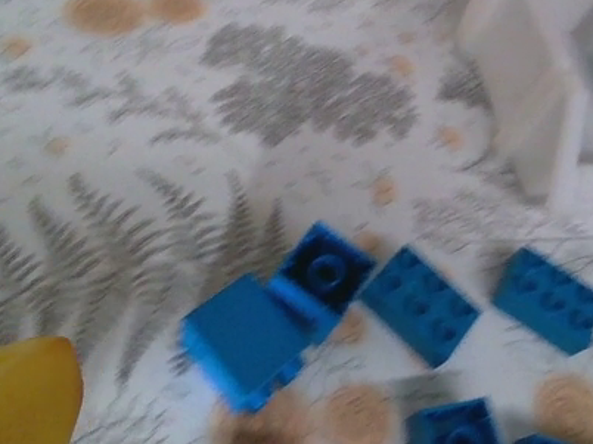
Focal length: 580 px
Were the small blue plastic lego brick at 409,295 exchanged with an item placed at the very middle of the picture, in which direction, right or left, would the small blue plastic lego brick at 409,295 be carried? left
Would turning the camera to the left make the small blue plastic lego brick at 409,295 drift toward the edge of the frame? yes
